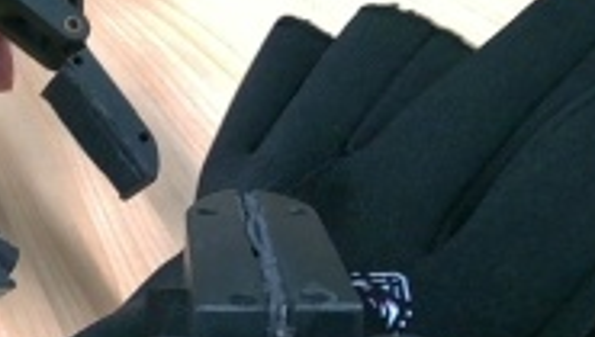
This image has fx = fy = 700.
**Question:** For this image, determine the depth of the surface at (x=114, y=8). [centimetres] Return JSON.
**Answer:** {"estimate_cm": 32.6}

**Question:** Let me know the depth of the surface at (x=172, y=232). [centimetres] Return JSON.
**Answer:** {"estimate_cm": 23.9}

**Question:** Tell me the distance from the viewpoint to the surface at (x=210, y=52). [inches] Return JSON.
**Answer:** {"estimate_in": 11.8}

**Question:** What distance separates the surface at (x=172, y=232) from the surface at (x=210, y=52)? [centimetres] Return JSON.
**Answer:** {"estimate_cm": 9.5}

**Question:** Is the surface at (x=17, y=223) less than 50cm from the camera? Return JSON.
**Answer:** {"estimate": true}

